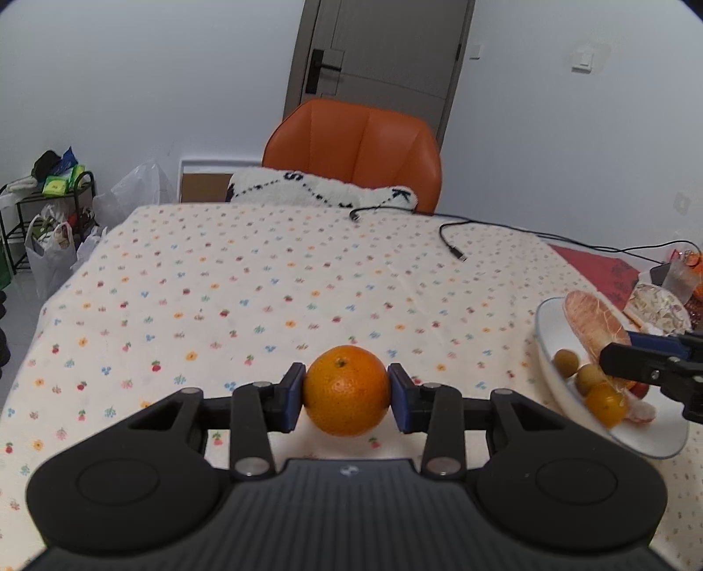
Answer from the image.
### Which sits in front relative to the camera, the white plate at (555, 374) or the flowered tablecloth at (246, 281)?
The white plate.

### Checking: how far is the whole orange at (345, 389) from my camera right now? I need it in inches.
4.9 in.

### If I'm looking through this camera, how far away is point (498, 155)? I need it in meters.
1.267 m.

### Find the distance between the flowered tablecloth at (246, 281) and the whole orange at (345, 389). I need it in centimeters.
18.7 cm.

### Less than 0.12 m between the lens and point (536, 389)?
Nope.

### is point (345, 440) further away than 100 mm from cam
Yep.

